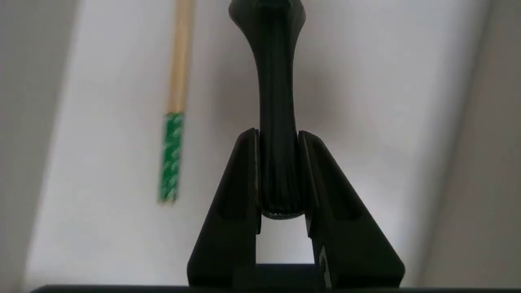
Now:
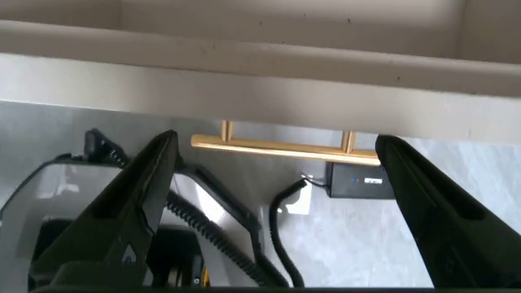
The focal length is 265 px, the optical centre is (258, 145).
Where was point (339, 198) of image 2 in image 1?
out of view
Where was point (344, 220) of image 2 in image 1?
out of view
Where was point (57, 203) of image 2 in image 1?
out of view
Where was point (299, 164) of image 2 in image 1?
out of view
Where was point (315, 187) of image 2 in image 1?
out of view
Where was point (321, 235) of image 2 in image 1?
out of view
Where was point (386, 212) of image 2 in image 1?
out of view
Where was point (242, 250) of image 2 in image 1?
out of view
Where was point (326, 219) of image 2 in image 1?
out of view
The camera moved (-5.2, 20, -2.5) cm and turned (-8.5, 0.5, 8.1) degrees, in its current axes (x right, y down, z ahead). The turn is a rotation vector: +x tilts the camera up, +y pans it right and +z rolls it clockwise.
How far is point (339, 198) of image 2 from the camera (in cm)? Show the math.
In image 1: out of view, so can't triangulate
Depth by eye ~ 64.6 cm
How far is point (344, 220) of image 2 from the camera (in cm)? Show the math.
In image 1: out of view, so can't triangulate
Depth by eye ~ 66.2 cm
